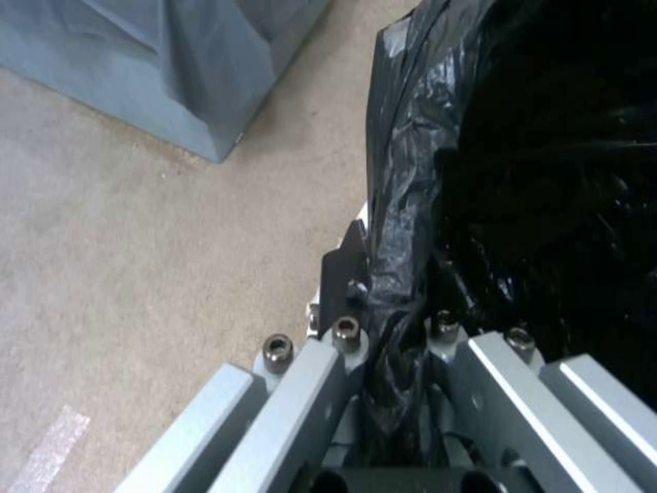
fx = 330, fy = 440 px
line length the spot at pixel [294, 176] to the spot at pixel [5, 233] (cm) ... 53.2
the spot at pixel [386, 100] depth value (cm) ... 12.4
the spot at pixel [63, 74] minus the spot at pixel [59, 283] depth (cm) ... 13.2
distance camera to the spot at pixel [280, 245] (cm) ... 56.2
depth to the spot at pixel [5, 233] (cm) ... 59.8
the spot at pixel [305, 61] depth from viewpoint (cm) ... 75.8
